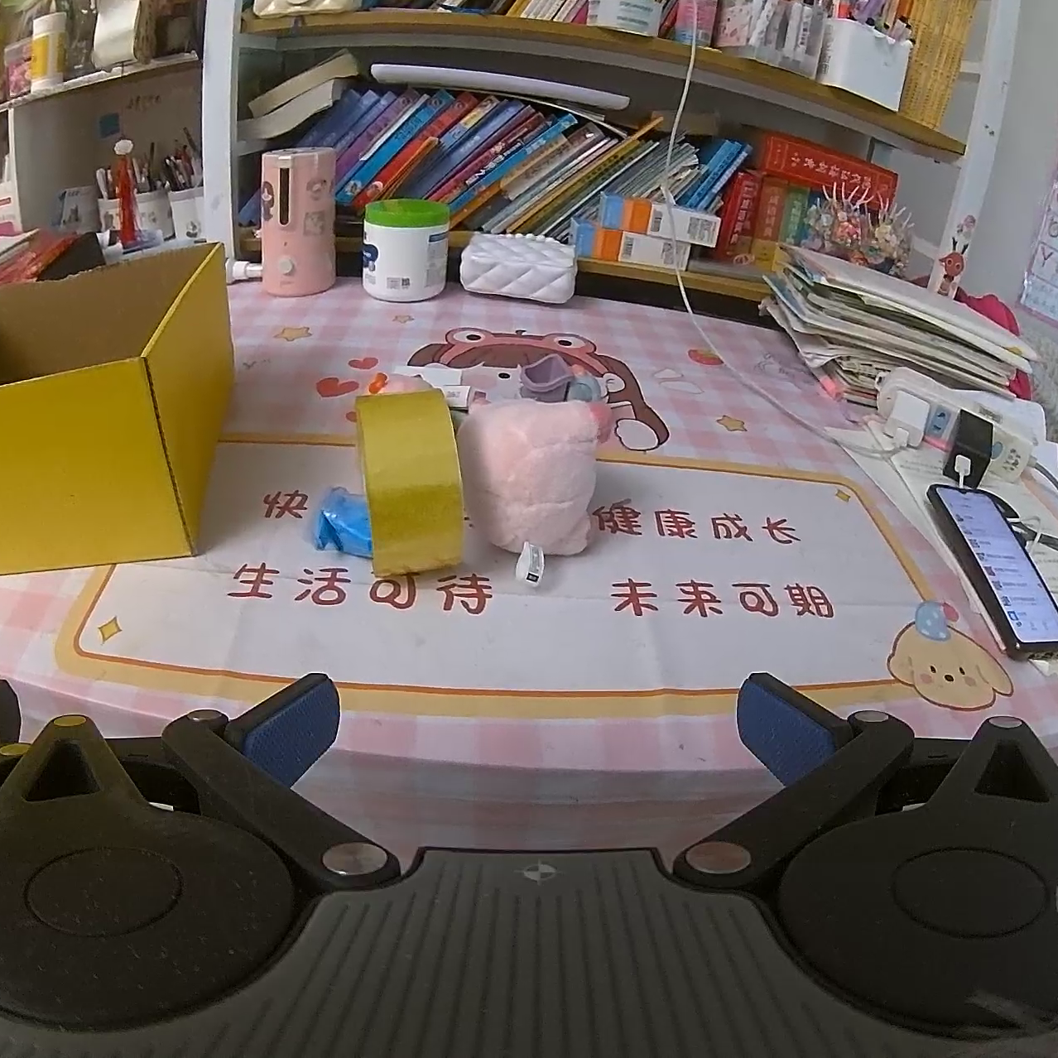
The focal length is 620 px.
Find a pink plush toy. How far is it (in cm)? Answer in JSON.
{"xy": [533, 479], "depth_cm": 29.5}
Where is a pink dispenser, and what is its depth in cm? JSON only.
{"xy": [299, 223], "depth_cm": 55.9}
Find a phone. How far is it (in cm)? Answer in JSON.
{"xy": [1001, 570], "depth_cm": 34.8}
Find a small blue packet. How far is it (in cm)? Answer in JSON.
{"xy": [343, 521], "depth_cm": 30.1}
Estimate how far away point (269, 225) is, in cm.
55.9
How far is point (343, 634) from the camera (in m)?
0.280
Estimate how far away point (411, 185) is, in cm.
68.8
